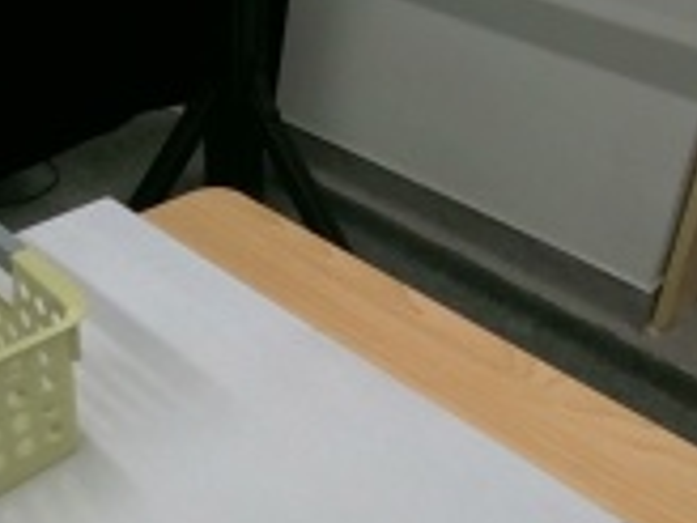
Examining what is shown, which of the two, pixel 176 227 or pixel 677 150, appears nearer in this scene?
pixel 176 227

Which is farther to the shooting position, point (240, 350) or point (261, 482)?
point (240, 350)

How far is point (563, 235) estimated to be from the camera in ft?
5.345

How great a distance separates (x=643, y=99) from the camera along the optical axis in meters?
1.434

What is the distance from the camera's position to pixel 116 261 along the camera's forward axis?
1.888ft

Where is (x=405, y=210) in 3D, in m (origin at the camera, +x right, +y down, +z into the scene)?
(0.114, -0.099, 1.852)

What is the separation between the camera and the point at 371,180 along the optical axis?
6.152ft

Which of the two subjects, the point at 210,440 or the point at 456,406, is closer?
the point at 210,440

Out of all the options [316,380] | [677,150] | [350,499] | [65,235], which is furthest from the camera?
[677,150]

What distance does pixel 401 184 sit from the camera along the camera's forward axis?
1.835 m

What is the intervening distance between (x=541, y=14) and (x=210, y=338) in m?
1.129

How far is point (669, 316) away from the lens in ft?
5.110

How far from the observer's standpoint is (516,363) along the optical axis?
1.785ft

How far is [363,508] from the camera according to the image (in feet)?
1.375

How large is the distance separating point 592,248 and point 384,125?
18.39 inches

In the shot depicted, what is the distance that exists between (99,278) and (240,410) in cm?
14.7

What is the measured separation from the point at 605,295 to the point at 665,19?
47.9 cm

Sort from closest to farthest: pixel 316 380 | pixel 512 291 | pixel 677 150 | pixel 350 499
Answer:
pixel 350 499
pixel 316 380
pixel 677 150
pixel 512 291

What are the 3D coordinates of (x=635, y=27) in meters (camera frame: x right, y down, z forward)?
(0.426, -0.346, 1.398)

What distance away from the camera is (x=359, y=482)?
0.432 metres

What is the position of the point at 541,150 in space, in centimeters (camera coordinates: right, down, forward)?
(32.8, -18.6, 159.0)

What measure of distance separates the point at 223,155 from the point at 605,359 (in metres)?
0.737

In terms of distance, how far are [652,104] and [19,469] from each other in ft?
4.033
